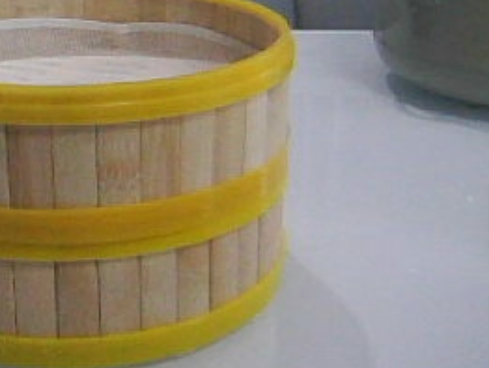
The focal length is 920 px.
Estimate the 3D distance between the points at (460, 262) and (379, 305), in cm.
7.1
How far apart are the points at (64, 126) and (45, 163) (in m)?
0.02
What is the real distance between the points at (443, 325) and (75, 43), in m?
0.27
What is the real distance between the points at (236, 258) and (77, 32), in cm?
20.8
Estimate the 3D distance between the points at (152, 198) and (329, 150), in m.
0.30
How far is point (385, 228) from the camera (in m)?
0.54
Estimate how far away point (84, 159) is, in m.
0.37
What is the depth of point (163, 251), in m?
0.39
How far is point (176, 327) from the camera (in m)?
0.40
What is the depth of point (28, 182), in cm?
36.9
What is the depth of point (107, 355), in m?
0.40
